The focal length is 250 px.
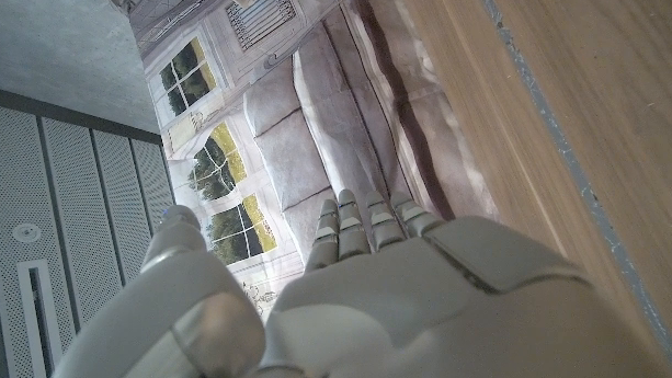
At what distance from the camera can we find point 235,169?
650 millimetres

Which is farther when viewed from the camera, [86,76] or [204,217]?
[86,76]

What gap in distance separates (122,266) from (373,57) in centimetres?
145.4

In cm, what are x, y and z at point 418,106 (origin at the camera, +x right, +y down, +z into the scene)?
(18.3, -16.8, 56.1)

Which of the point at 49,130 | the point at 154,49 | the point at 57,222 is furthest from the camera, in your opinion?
the point at 49,130

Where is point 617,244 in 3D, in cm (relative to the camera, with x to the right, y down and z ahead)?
(26.8, 4.9, 24.1)

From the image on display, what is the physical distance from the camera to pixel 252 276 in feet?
2.211

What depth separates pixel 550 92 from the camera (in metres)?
0.254

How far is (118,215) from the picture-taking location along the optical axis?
4.144 ft

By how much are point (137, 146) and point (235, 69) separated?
1.229m

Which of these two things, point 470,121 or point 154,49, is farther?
point 154,49

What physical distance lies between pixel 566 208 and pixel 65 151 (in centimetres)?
180.1

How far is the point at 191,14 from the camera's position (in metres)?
0.799

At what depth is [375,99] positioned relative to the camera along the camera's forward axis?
0.562m

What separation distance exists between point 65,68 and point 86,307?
0.970 metres

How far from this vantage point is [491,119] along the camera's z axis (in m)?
0.391

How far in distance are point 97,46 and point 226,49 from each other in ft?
2.560

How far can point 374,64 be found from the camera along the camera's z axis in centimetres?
57.4

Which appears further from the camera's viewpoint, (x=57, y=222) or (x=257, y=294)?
(x=57, y=222)

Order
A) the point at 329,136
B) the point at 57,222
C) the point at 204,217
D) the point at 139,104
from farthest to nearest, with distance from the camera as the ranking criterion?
the point at 139,104
the point at 57,222
the point at 204,217
the point at 329,136

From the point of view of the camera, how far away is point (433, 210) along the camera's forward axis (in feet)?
1.818

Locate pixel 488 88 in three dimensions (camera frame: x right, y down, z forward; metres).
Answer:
(0.221, -0.135, 0.369)

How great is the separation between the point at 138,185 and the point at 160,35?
0.940 metres
